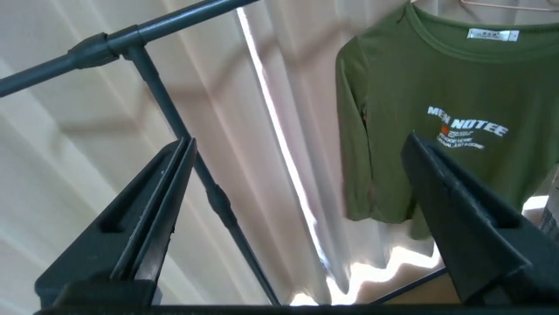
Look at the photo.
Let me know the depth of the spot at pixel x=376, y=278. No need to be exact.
111 cm
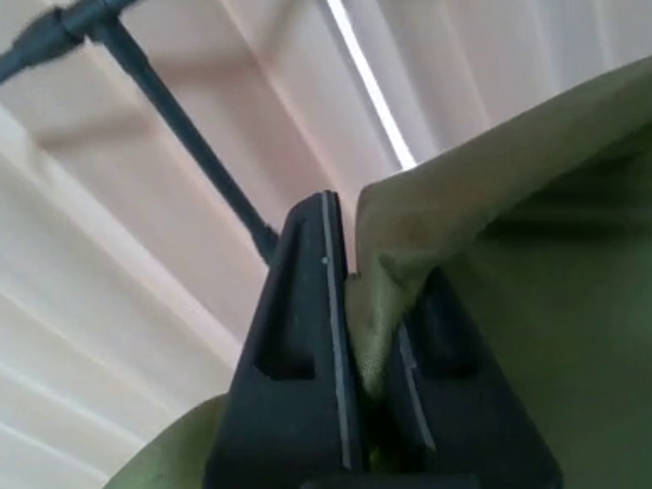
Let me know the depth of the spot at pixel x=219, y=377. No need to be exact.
111 cm
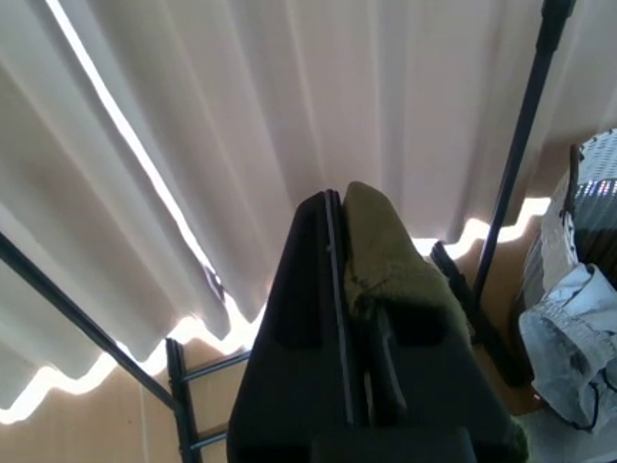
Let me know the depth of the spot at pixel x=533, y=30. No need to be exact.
76 cm
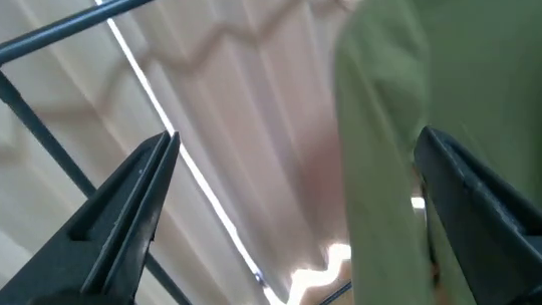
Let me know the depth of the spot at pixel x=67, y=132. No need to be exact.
64 cm
